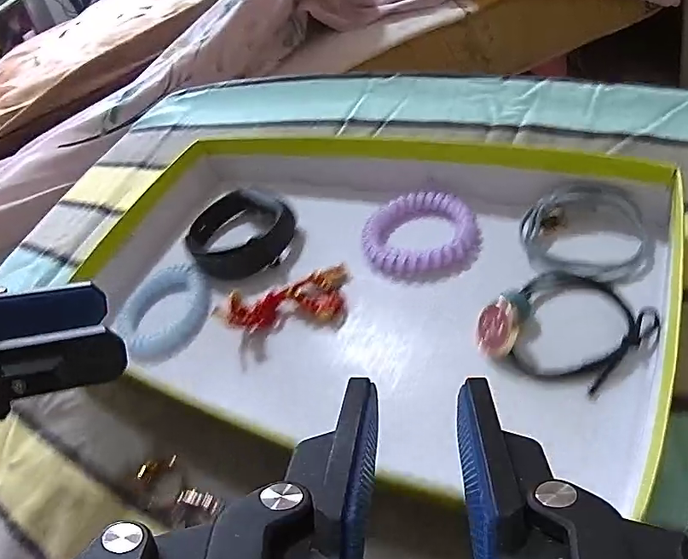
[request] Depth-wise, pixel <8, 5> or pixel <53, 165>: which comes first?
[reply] Pixel <53, 165>.
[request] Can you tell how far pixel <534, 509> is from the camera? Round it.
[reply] 0.07 metres.
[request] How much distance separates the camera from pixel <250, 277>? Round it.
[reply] 0.26 metres.
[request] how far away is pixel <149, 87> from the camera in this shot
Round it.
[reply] 0.63 metres.
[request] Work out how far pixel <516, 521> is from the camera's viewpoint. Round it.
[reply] 0.07 metres.
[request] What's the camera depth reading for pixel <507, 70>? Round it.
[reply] 0.86 metres.
